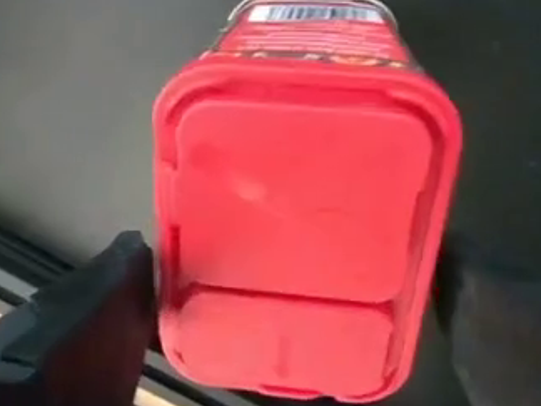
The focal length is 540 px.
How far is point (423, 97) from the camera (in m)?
0.080
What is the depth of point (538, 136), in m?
0.165
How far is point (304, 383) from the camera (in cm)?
9.8
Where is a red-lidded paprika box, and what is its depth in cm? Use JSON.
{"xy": [308, 126], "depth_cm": 8.1}
